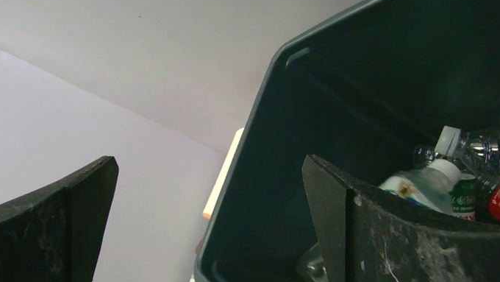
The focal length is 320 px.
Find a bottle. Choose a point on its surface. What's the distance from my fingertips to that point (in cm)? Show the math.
Where the fingertips would meet: pixel (208, 160), depth ~ 14.9 cm
Bottle: pixel (490, 149), depth ~ 31.1 cm
Ahead = object depth - fingertip depth = 31.1 - 14.9 = 16.2 cm
Right of the fingertips ~ 27.1 cm
Down from the fingertips ~ 1.0 cm
Straight-line distance = sqrt(ahead**2 + right**2 + down**2) = sqrt(16.2**2 + 27.1**2 + 1.0**2) = 31.6 cm
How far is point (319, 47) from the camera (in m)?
0.330
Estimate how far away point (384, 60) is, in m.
0.310
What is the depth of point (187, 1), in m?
0.442
